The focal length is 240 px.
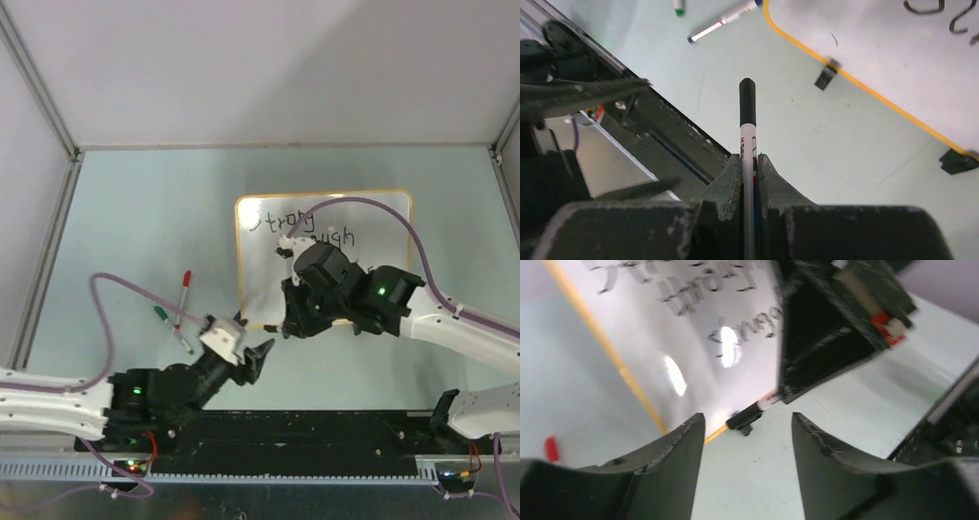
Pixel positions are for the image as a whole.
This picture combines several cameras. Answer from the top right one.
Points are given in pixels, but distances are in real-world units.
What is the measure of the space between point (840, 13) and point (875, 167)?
0.174 m

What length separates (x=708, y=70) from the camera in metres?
0.321

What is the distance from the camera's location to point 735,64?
0.305 m

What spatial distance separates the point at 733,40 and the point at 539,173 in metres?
0.230

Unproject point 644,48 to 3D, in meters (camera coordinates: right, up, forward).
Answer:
(-0.151, 0.117, 0.349)

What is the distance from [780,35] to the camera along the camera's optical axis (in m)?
0.258

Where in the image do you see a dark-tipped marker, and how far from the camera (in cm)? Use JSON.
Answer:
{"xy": [722, 21], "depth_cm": 29.6}

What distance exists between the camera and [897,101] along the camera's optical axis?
0.225 m

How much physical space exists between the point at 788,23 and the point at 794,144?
0.464 feet

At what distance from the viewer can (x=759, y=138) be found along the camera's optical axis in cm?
31.9

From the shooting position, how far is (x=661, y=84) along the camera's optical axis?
35.4cm

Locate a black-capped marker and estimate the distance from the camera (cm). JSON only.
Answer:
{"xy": [747, 102], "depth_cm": 17.0}

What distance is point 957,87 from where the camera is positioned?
17.8cm

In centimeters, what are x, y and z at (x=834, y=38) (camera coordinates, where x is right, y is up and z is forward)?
(7.7, 8.2, 21.7)

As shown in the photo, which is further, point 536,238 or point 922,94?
point 922,94

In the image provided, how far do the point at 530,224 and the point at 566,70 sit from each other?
274 mm

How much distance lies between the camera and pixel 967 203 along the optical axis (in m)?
0.251

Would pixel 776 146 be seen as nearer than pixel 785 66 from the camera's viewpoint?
No

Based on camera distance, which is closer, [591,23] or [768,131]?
[768,131]
